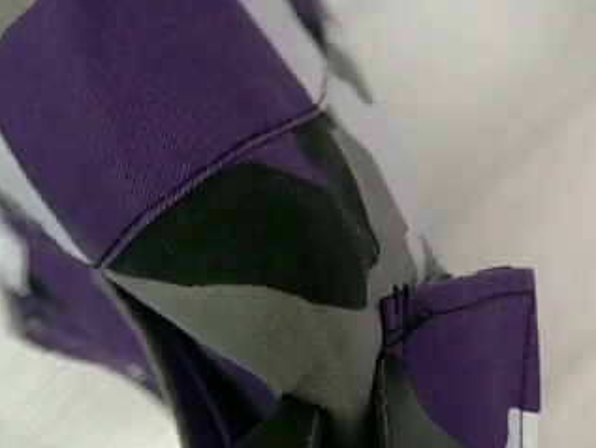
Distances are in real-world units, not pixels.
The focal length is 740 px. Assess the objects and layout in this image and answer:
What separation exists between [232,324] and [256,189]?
0.023 meters

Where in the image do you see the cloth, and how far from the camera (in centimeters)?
(158, 138), 12.3 centimeters

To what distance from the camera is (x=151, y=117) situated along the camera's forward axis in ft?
0.407

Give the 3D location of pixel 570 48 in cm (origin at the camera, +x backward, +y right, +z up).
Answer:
(-50.8, 19.1, 12.3)

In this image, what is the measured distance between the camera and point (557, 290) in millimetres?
466

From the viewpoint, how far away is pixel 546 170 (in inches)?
19.12

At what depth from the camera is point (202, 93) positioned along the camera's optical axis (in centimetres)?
12.7

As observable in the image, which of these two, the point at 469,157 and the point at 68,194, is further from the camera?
the point at 469,157

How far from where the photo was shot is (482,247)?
471mm

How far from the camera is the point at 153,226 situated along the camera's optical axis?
12.1 centimetres

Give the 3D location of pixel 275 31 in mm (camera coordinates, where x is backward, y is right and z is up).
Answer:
(-144, -4, 36)

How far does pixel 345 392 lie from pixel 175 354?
41 millimetres

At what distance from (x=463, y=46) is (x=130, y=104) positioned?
41.7 cm

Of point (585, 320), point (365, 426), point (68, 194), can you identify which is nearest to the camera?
point (365, 426)

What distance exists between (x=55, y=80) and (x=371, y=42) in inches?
15.57

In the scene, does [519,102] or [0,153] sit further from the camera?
[519,102]

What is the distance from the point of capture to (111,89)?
125 mm

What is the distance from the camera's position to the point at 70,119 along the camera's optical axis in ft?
0.414
